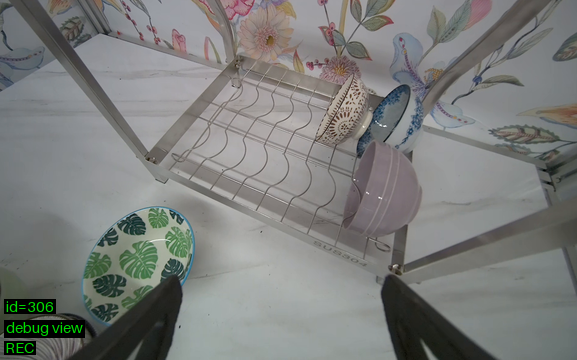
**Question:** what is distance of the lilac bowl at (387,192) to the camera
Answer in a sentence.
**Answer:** I'd estimate 21.2 cm.

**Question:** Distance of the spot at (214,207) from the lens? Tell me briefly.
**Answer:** Looks like 33.1 cm.

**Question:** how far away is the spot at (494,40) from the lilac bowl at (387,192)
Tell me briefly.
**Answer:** Around 19.6 cm.

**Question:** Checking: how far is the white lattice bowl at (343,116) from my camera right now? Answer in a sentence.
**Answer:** I'd say 29.3 cm.

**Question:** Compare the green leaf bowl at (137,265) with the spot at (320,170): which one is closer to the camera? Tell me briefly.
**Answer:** Going with the green leaf bowl at (137,265).

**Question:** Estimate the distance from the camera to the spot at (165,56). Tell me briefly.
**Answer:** Depth: 51.9 cm.

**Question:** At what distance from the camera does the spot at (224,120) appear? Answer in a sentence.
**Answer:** That's 42.2 cm.

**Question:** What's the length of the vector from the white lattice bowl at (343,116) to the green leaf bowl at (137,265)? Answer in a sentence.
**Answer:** I get 34.3 cm.

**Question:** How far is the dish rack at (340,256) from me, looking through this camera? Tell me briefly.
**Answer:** 26.0 cm, roughly.

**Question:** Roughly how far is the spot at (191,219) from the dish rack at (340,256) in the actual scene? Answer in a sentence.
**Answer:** My estimate is 22.8 cm.

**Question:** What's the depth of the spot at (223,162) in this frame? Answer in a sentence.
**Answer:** The spot at (223,162) sits about 37.1 cm away.

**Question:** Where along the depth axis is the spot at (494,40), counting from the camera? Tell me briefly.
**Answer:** Approximately 22.4 cm.

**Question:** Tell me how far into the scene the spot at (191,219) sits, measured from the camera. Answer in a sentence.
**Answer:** I'd say 32.0 cm.

